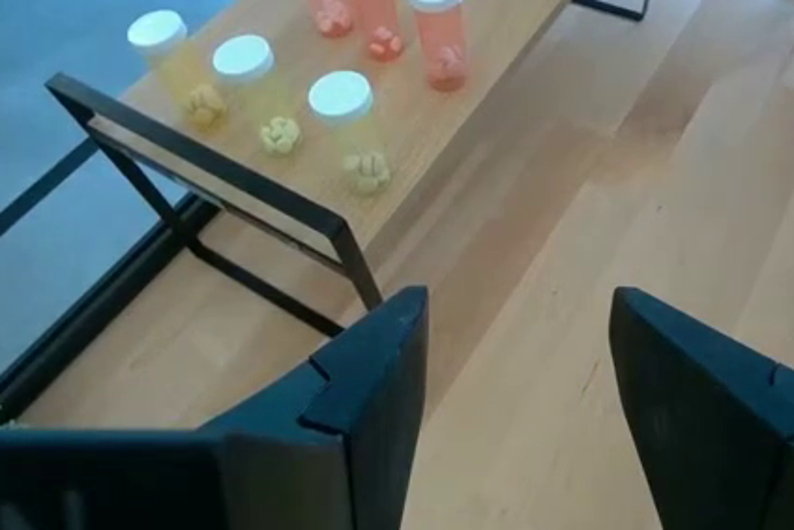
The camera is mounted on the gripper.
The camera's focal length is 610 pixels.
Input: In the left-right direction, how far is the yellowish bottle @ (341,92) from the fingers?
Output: 0.064 metres to the left
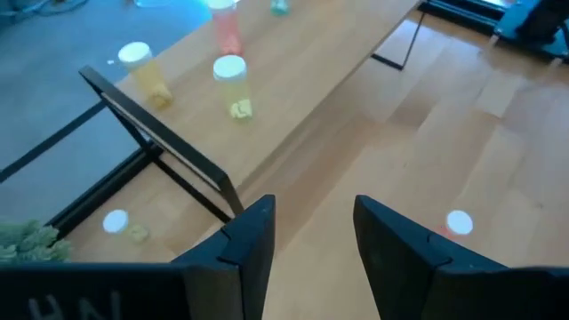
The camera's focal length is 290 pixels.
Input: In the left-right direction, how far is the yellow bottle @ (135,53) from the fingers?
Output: 0.143 metres to the left
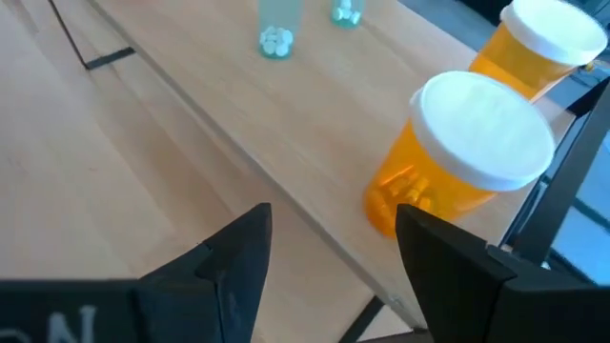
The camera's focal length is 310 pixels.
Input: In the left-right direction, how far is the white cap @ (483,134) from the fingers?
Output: 0.050 metres to the right
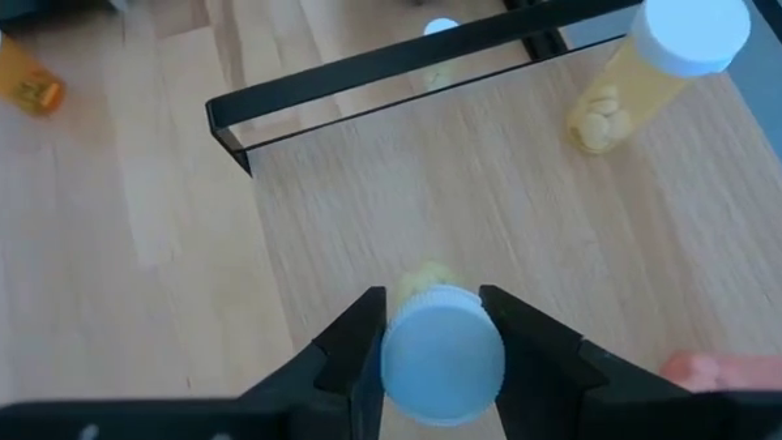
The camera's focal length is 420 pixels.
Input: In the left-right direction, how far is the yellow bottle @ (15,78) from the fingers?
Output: 0.287 metres to the left
